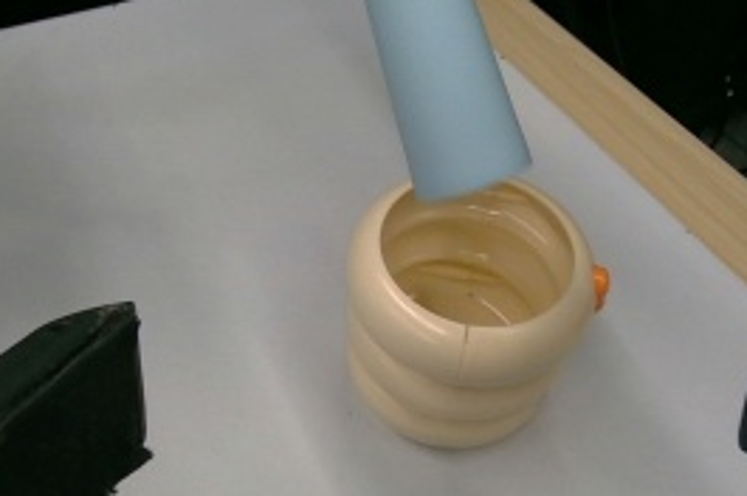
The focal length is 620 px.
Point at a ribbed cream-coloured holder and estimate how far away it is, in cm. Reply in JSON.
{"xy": [474, 288], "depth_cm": 29.8}
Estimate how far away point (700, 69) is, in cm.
130.5
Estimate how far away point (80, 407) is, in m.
0.07
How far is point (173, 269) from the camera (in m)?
0.35
